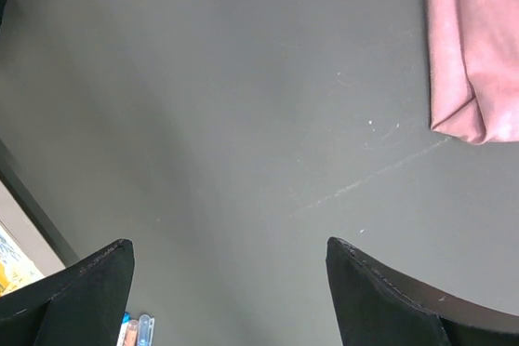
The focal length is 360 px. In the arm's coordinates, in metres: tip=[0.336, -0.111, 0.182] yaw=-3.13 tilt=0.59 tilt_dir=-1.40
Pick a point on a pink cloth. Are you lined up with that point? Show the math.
Pink cloth: at (472, 9)
Going straight down, the gripper lands at: (252, 167)
Error right in the image ~ 0.151 m
Error up in the image ~ 0.114 m
Image right, in the arm's axes = (cos(yaw), sin(yaw)) = (cos(-3.13), sin(-3.13)) = (-1.000, -0.012)
Image up, in the arm's axes = (-sin(yaw), cos(yaw)) = (0.012, -1.000)
Move = error right * image right + error up * image up = 0.151 * (-1.000, -0.012) + 0.114 * (0.012, -1.000) = (-0.150, -0.116) m
Target = tip + move = (0.336, -0.111) + (-0.150, -0.116) = (0.186, -0.227) m
Distance to move = sqrt((-0.150)**2 + (-0.116)**2) = 0.190 m
Lined up (within 0.02 m)? 0.190 >= 0.02, so no
